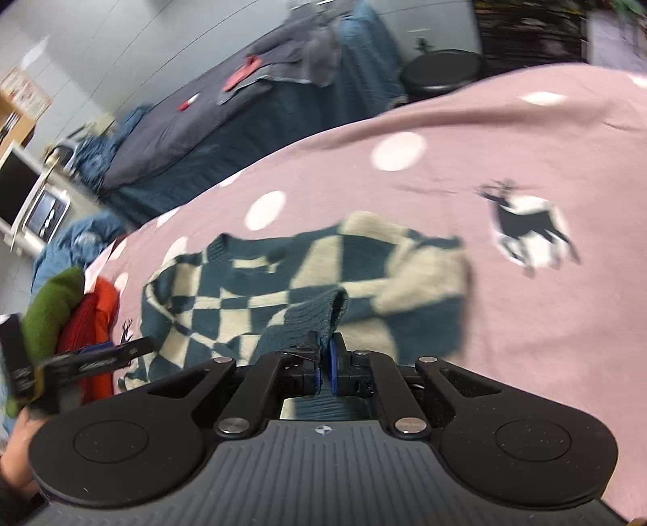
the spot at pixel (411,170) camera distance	13.1 inches
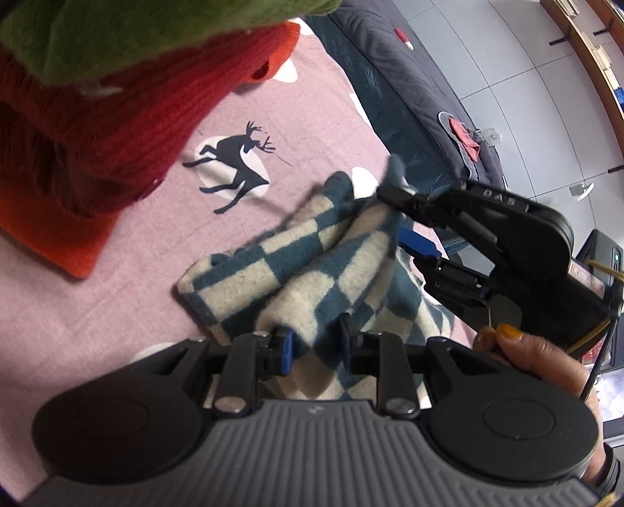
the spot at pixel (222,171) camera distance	9.1 inches
